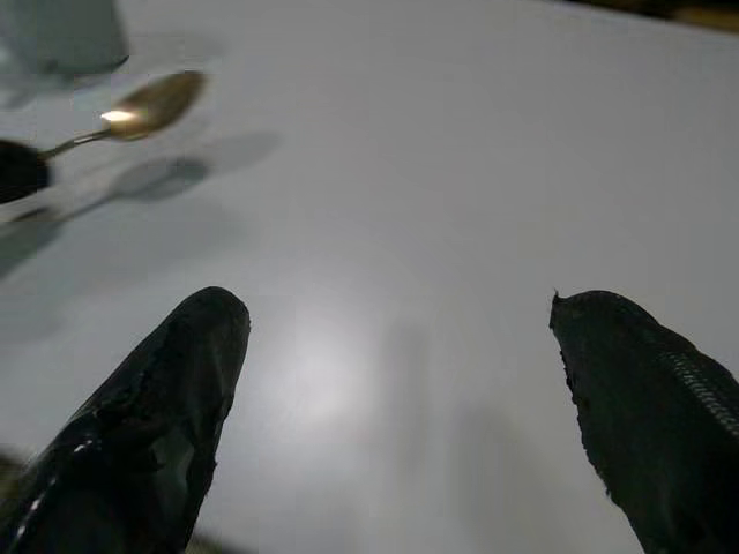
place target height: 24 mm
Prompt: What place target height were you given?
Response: The place target height I was given is 24 mm.

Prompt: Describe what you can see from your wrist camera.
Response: Two dark, rough-edged gripper fingers reach in from the bottom corners over a pale, glossy surface. At the upper left there is a shiny gold-toned spoon with a dark end, and a pale grey object stands near the corner. The middle of the surface is empty apart from reflections and soft shadows.

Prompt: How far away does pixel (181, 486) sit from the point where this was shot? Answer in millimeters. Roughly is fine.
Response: 69 mm.

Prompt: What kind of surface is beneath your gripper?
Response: It is a smooth, plain white or light grey surface that is slightly shiny.

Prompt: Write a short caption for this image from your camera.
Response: Two black gripper fingers hover open over a pale tabletop with a gold-toned spoon off to the left.

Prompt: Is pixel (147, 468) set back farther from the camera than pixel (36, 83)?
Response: No.

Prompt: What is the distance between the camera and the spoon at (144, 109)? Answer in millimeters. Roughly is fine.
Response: 258 mm.

